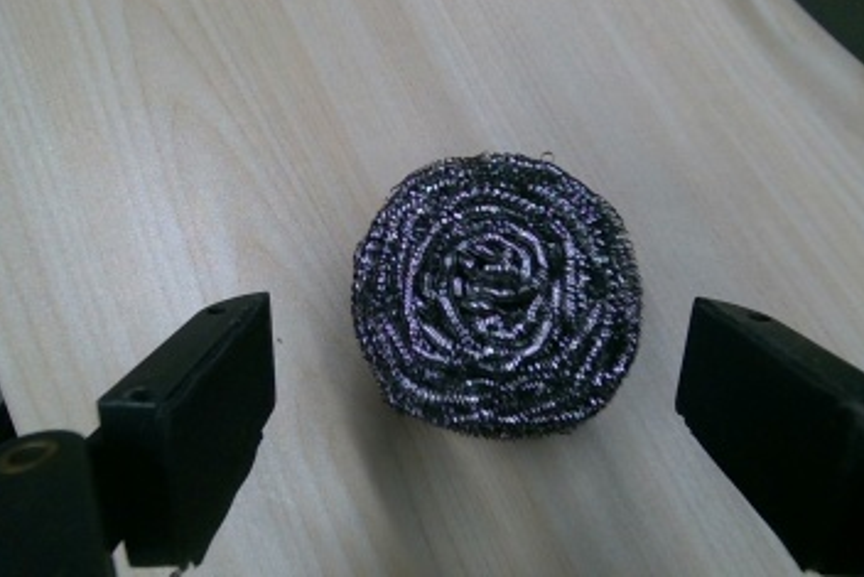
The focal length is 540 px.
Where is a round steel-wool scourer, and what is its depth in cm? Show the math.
Position in the image: (499, 281)
Endpoints: (354, 295), (639, 295)
Size in the image = 639 - 354 = 285 px
True size ~ 5.4 cm
Distance from the camera = focal length * true size / size in the image = 540 * 5.4 / 285 = 10.2 cm
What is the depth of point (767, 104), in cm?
14.6
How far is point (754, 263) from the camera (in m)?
0.139
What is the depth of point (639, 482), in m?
0.130
